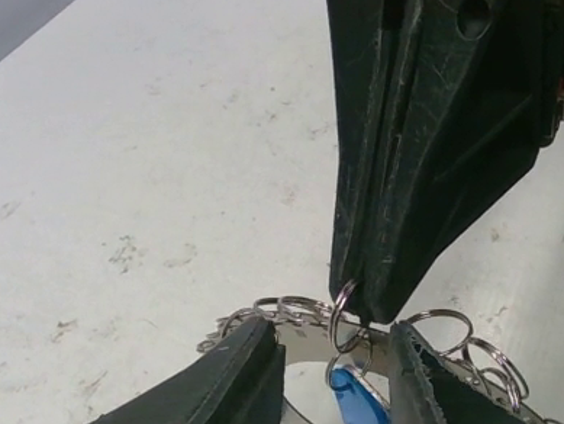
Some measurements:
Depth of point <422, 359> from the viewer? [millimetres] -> Looks like 108 mm.
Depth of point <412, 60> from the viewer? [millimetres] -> Looks like 159 mm.
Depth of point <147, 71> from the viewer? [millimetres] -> Looks like 662 mm.
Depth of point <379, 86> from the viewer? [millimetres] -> Looks like 163 mm.
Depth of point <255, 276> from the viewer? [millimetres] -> Looks like 427 mm.
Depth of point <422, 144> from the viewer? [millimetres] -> Looks like 157 mm.
